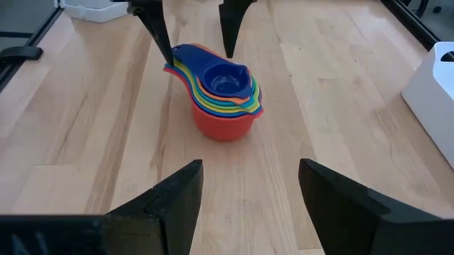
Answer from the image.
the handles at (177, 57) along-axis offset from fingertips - 19.5 cm
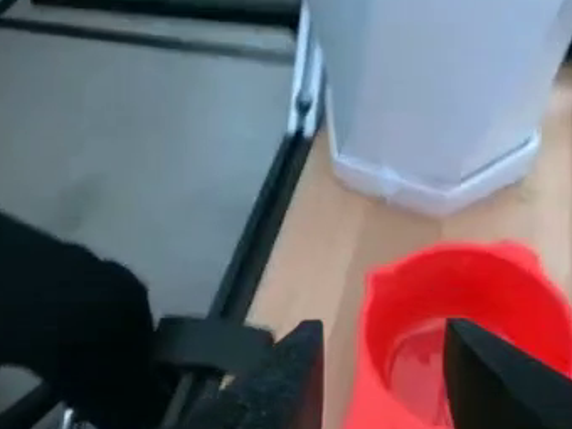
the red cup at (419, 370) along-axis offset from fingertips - 12.0 cm
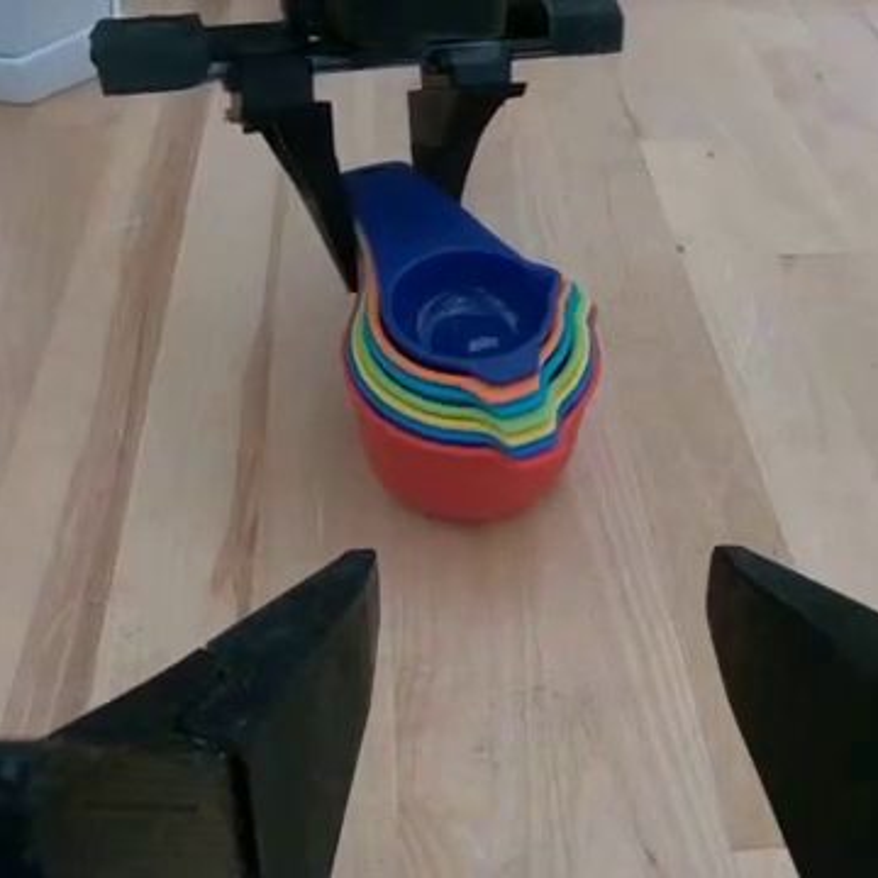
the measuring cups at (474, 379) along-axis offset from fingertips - 13.4 cm
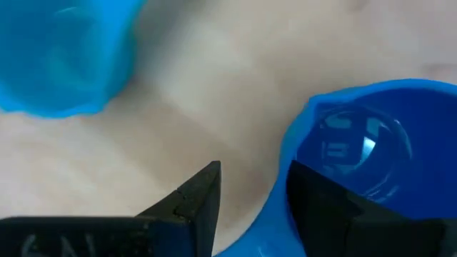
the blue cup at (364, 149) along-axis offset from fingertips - 1.0 cm
